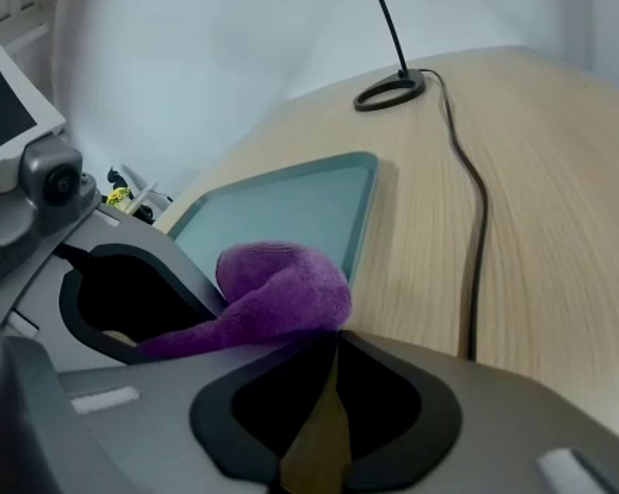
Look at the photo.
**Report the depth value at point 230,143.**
Around 102.3 cm.

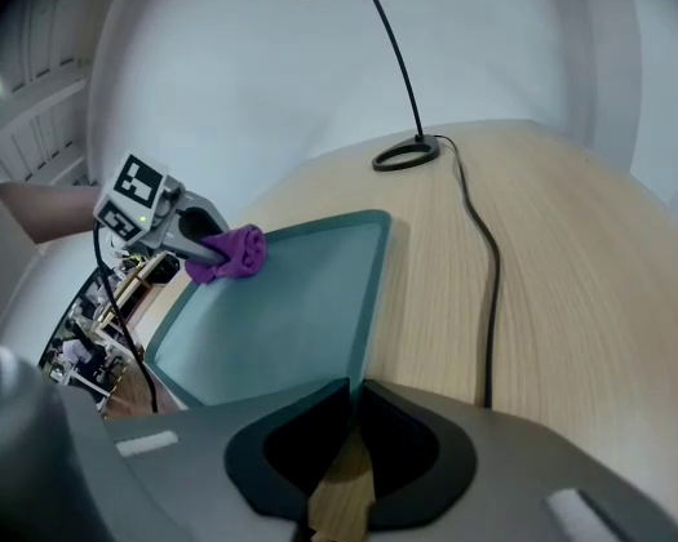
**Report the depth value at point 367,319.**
Around 13.5 cm.

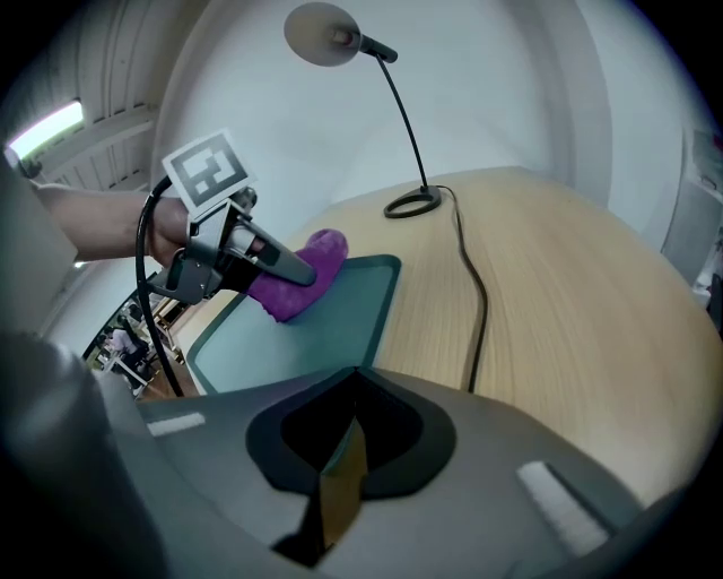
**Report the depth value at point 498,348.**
Around 10.0 cm.

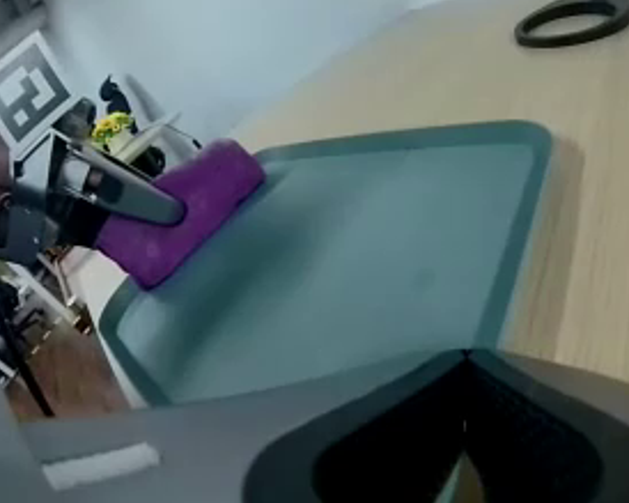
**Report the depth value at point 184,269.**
Around 32.8 cm.

